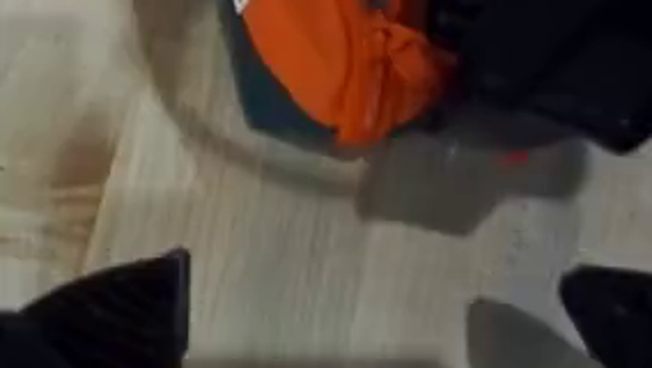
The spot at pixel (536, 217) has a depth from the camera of 300 millimeters.
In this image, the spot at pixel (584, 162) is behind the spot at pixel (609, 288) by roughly 111 millimeters.
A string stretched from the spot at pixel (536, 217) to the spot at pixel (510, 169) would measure 19 millimeters.
